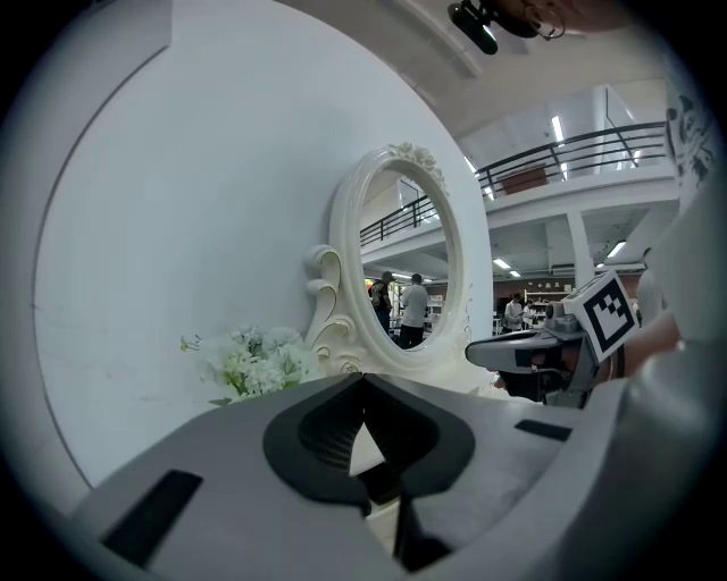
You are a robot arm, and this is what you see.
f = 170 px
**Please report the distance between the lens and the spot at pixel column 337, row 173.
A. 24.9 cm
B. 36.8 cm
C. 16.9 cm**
B

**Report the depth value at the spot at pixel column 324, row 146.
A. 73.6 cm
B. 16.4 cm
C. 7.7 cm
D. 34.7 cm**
D

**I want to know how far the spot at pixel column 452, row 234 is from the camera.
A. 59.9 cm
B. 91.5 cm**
A

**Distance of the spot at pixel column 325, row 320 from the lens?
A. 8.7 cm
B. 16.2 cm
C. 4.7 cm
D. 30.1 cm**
D

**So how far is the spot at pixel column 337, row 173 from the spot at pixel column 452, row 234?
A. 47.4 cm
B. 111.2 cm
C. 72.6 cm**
A

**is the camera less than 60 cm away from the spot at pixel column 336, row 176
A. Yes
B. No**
A

